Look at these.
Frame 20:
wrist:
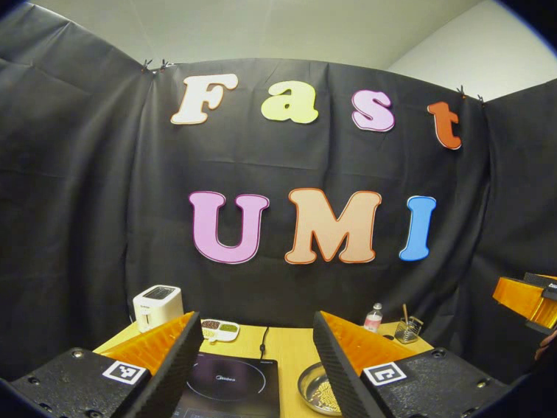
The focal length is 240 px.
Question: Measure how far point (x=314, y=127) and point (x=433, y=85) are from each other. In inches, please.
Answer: 32 in

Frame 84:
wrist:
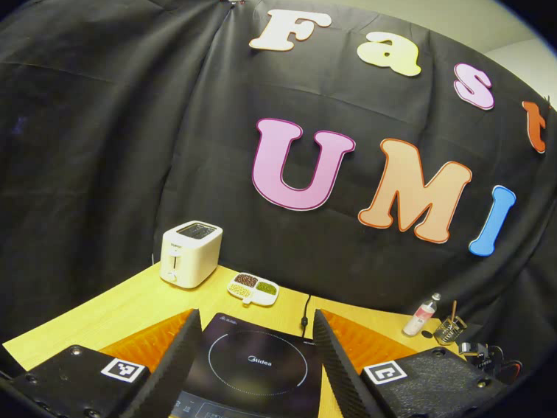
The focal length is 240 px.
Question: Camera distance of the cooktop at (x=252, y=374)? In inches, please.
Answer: 12 in

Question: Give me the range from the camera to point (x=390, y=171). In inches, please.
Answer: 26 in

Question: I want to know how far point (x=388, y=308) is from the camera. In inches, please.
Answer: 29 in

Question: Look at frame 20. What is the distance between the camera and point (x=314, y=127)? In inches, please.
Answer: 36 in

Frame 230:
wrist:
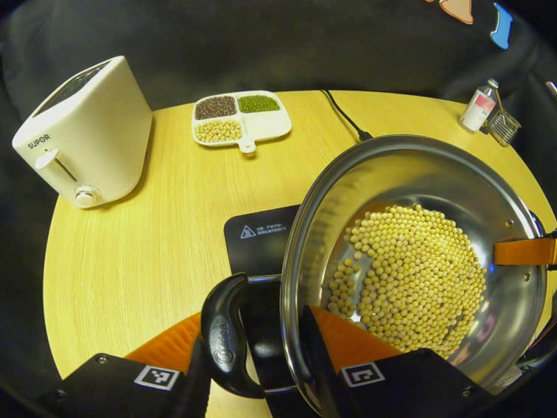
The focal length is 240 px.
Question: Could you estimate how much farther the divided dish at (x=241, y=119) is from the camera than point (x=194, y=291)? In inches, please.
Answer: 5 in

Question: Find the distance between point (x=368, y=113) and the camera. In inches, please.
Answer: 16 in

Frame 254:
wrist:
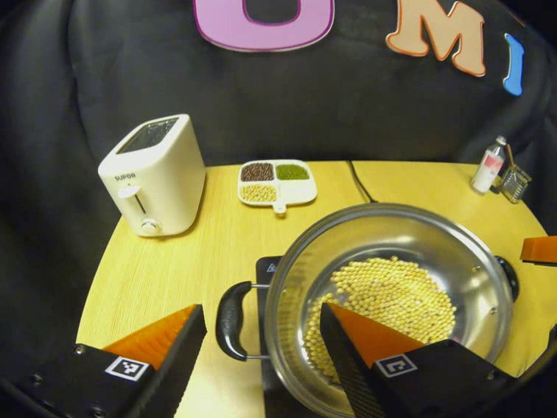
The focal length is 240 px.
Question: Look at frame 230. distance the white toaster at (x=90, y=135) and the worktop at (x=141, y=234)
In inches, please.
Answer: 5 in

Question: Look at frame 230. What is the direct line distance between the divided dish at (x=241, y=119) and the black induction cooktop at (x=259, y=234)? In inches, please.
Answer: 9 in

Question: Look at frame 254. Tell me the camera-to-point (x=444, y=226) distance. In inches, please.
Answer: 9 in

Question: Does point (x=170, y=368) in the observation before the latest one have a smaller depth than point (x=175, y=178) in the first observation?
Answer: yes

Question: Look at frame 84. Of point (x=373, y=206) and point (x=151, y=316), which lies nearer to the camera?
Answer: point (x=151, y=316)

